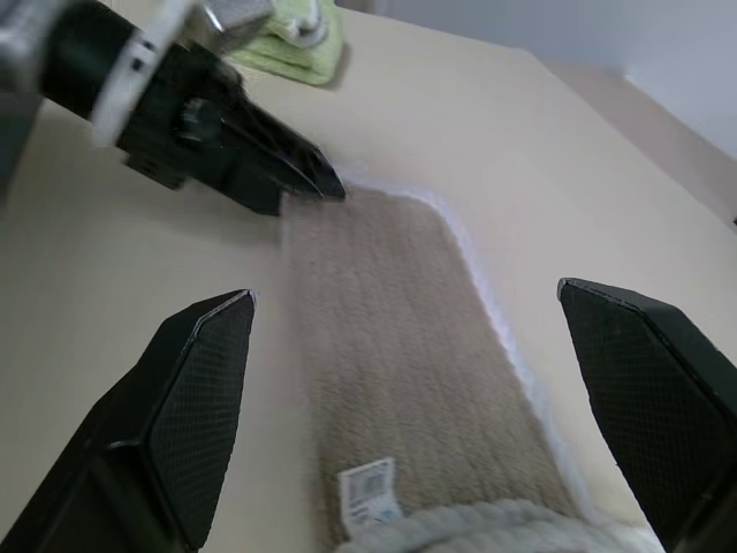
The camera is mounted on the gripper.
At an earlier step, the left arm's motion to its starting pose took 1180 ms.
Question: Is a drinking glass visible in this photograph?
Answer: No, none is visible.

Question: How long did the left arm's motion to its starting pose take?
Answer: The motion took 1180 ms.

Question: how far away is point x=415, y=251 from the camera in this shot
Answer in cm.
Answer: 25.6

Question: please estimate depth for the small white label located at x=369, y=491
Answer in cm.
Answer: 16.3

Question: Between point x=393, y=522 and point x=644, y=431, what's closest to the camera?
Answer: point x=644, y=431

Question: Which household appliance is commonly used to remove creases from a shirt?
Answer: A clothes iron.

Question: Which is closer to the camera if you compare point x=175, y=54 and point x=320, y=82?
Answer: point x=175, y=54

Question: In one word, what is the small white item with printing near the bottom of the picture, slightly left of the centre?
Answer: Label

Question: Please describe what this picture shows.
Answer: A black robotic gripper holds the far corner of a brownish-grey cloth with a pale edge and a white label on a cream surface, with a folded green cloth in the background and the jaws of another gripper in the foreground.

